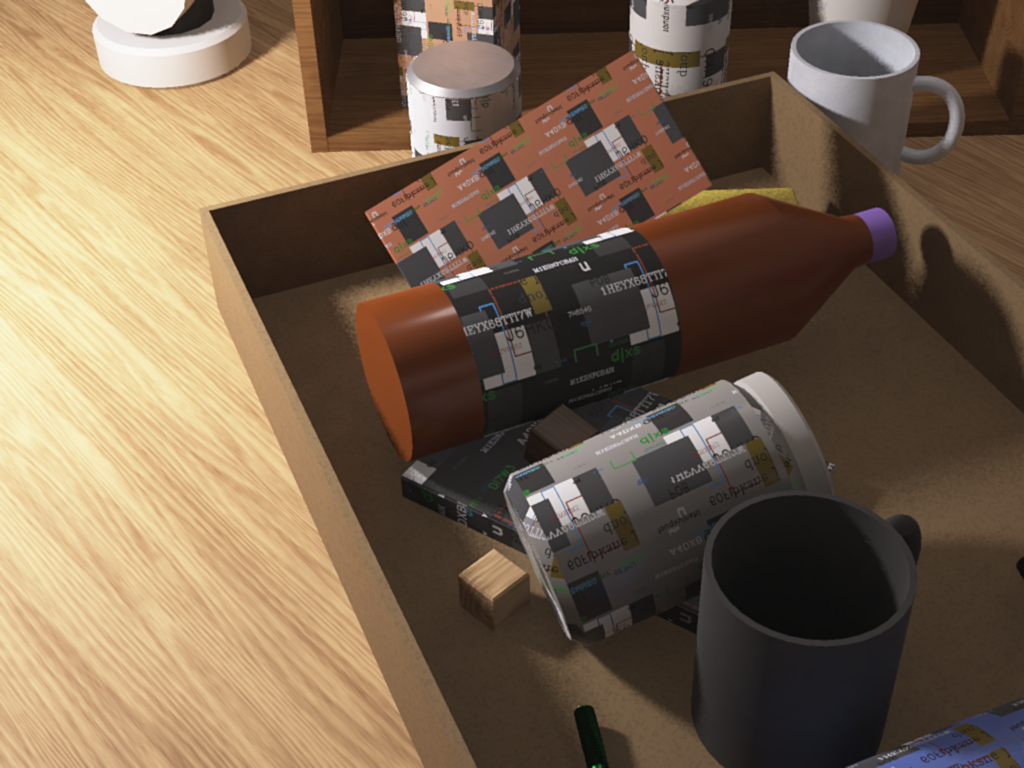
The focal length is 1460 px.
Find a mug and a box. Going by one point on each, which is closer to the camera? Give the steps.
Mug: pixel (808, 594), depth ≈ 68.2 cm
Box: pixel (546, 180), depth ≈ 85.1 cm
Comparison: 68.2 < 85.1
Answer: mug
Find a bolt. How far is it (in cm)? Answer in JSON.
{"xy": [590, 737], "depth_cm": 65.3}
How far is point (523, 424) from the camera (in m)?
0.786
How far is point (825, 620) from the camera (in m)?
0.688
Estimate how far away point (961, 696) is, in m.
0.680
